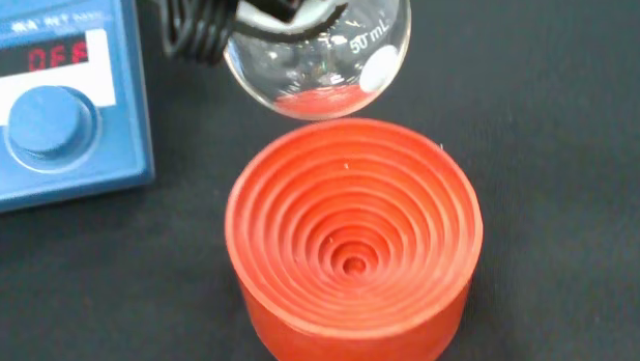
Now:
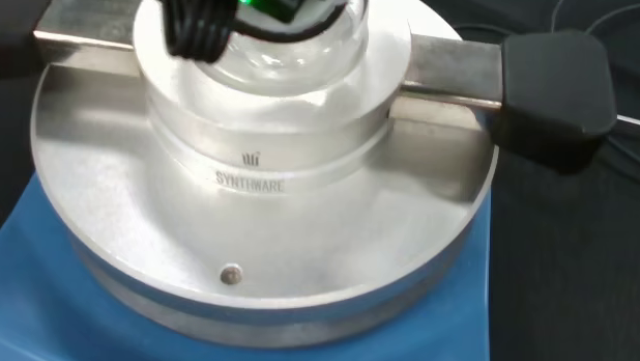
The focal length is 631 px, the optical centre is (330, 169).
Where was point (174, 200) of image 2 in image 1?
out of view
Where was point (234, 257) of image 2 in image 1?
out of view
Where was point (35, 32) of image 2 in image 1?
out of view
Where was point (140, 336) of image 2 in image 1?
out of view
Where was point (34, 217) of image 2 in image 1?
out of view
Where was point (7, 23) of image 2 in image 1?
out of view
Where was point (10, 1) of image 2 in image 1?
out of view
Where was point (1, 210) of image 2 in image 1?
out of view
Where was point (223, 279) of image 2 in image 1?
out of view
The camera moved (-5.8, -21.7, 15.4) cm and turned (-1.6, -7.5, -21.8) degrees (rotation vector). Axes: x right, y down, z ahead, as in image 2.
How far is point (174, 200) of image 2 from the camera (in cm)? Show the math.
Same point in image 1: out of view, so can't triangulate
Depth by eye ≈ 17.7 cm
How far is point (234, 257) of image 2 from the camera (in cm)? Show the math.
Same point in image 1: out of view, so can't triangulate
Depth by eye ≈ 16.9 cm
